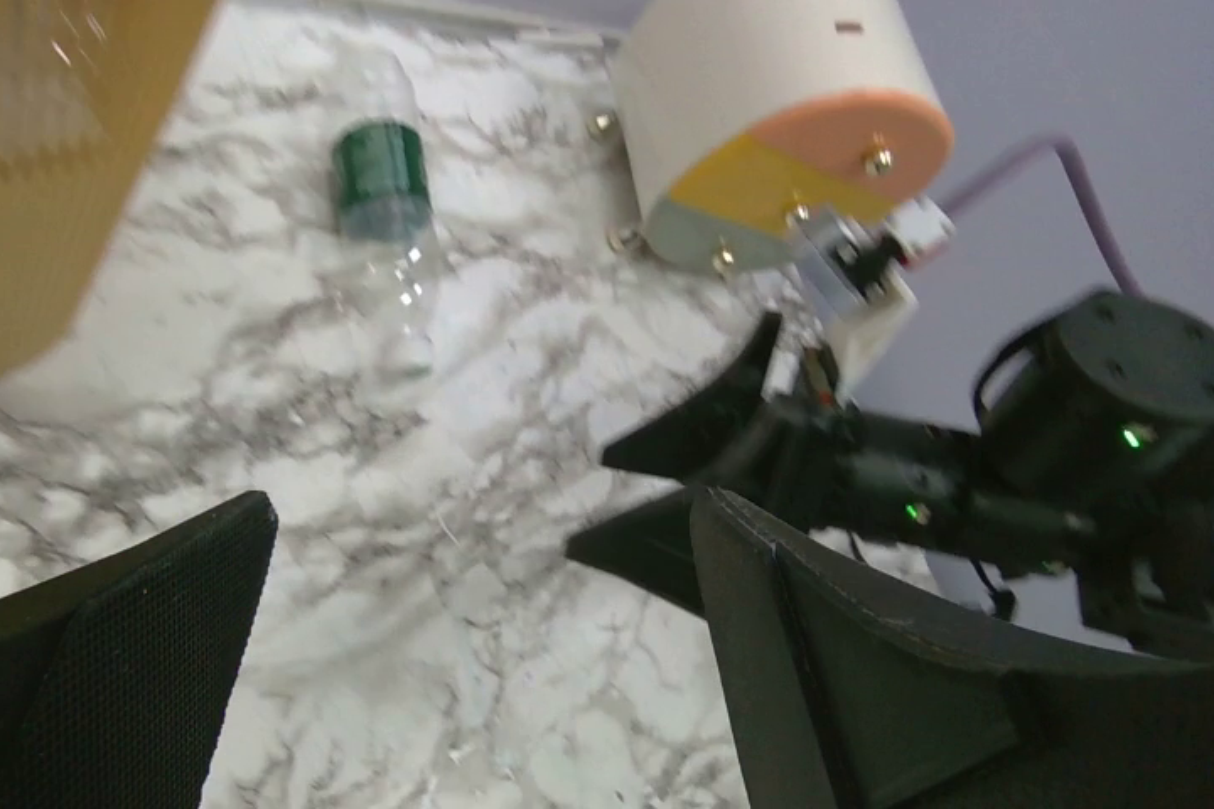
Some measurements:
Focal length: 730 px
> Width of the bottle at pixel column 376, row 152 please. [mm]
63 millimeters
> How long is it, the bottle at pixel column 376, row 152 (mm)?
252 millimeters
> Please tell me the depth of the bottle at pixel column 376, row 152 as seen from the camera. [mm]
469 millimeters
